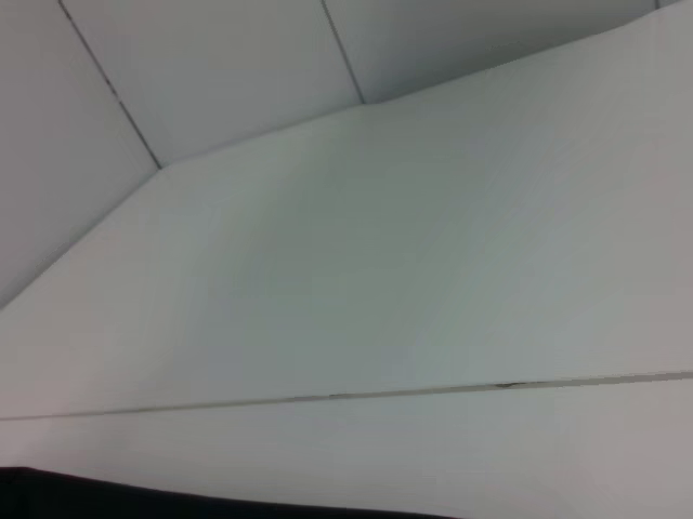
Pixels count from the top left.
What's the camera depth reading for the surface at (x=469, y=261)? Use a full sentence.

Measured from the camera, the surface at (x=469, y=261) is 486 mm away.

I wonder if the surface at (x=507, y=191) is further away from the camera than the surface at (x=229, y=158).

no

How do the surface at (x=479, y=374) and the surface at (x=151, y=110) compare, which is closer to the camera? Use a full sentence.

From the camera's viewpoint, the closer of the surface at (x=479, y=374) and the surface at (x=151, y=110) is the surface at (x=479, y=374).

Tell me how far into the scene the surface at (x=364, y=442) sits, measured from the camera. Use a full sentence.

The surface at (x=364, y=442) sits 373 mm from the camera.

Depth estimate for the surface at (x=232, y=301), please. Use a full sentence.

From where the picture was taken, the surface at (x=232, y=301) is about 595 mm away.

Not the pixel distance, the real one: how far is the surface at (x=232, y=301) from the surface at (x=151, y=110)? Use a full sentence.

A straight line from the surface at (x=232, y=301) to the surface at (x=151, y=110) would be 583 mm long.

